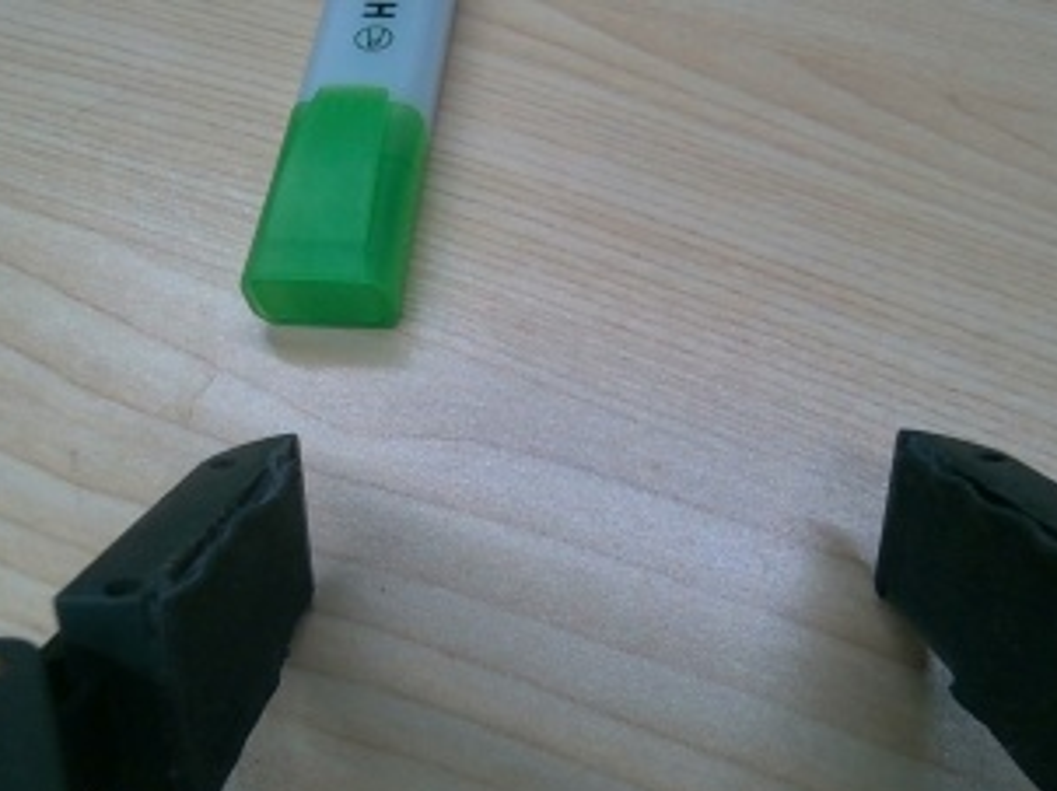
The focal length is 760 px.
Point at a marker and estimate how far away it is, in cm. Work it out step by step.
Location: (334, 229)
Edges: (284, 148), (421, 172)
Size in pixels = sqrt((421 - 284)**2 + (172 - 148)**2) = 139 px
Actual size ~ 2.3 cm
Depth = focal length * actual size / size in pixels = 760 * 2.3 / 139 = 12.6 cm
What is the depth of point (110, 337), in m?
0.126
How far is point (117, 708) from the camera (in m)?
0.061
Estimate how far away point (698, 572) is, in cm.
10.7
